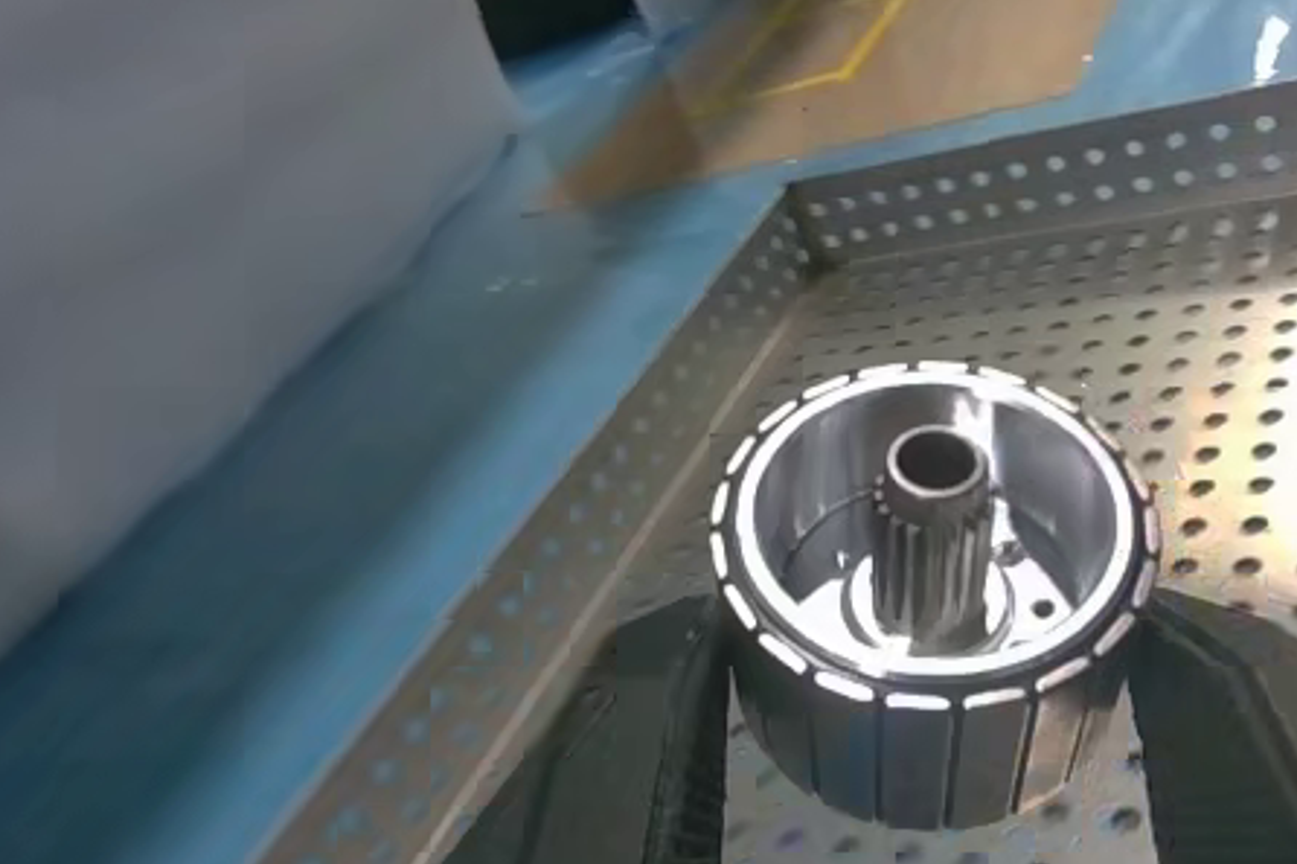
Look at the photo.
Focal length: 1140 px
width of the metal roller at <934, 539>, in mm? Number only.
37

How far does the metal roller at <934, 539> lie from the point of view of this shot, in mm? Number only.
95

